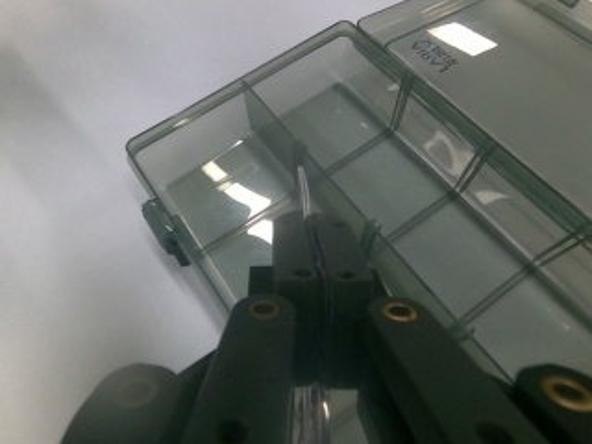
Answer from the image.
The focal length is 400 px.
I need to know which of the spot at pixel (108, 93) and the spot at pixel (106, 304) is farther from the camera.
The spot at pixel (108, 93).

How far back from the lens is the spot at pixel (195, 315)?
Approximately 19cm.

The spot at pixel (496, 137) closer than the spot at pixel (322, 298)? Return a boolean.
False

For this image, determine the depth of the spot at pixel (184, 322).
Approximately 18cm.

